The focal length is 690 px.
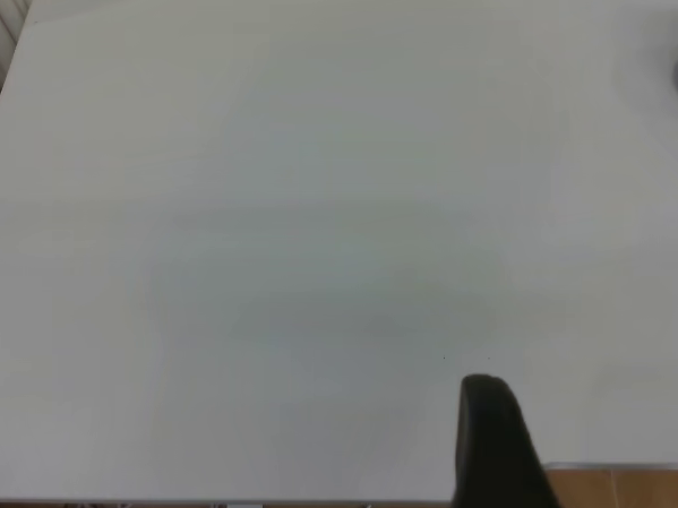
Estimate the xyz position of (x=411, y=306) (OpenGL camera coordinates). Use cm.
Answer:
(5.4, -3.9, -51.2)

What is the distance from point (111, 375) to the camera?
1.637ft

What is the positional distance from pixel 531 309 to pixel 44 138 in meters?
0.43

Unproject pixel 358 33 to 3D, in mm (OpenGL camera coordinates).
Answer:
(18, 206, -654)

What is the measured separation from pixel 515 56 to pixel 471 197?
0.527 feet

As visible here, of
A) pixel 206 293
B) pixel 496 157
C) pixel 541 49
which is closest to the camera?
pixel 206 293

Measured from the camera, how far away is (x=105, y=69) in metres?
0.65

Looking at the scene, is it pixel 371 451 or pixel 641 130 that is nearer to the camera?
pixel 371 451

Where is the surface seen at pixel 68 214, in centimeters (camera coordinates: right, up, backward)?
(-21.9, 3.2, -57.0)

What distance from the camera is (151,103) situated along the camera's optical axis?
625mm

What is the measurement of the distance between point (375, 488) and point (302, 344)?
0.11 m

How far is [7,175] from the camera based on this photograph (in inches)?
23.34

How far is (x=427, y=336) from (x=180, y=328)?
18.2 centimetres

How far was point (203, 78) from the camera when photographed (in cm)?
63.7

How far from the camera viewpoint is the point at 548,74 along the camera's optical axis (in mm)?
617

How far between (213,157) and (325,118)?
0.10 meters

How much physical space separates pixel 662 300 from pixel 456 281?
147 millimetres

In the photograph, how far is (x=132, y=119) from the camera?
2.024 ft

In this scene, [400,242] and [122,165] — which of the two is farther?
[122,165]

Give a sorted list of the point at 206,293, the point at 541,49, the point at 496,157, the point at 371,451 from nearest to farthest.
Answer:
the point at 371,451 < the point at 206,293 < the point at 496,157 < the point at 541,49

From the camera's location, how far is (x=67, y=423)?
484mm

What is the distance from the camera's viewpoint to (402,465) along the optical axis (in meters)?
0.46

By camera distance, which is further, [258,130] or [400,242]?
[258,130]
